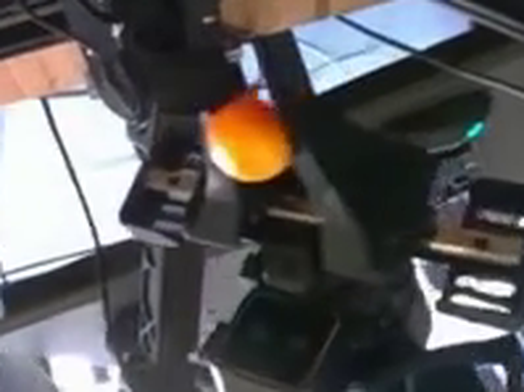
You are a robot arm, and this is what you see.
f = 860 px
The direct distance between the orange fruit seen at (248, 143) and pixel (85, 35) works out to 0.418 m.
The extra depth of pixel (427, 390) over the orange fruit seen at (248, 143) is 0.092 m.
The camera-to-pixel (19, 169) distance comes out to 2.881 m.
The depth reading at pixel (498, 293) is 0.326 m.
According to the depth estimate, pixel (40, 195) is 3.123 m from the camera.
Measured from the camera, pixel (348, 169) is 0.329 m away.
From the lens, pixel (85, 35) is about 0.679 m away.
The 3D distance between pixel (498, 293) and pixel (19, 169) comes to 2.719 m.
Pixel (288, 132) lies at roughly 0.306 m from the camera.
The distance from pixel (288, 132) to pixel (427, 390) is 0.152 m.
